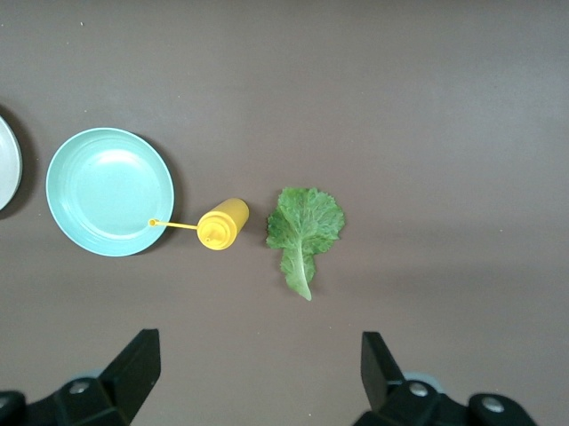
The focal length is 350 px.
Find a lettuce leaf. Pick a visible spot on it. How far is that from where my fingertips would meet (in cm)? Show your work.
Where the fingertips would meet: pixel (264, 339), depth ≈ 16.4 cm
Lettuce leaf: pixel (305, 224), depth ≈ 52.9 cm
Forward = object depth - fingertip depth = 52.9 - 16.4 = 36.5 cm
Right of the fingertips ≈ 3.9 cm
Down from the fingertips ≈ -4.5 cm
Straight-line distance = √(forward² + right² + down²) = √(36.5² + 3.9² + (-4.5)²) = 37.0 cm
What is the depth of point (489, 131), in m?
0.52
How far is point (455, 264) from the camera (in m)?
0.55
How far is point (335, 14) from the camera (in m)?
0.50
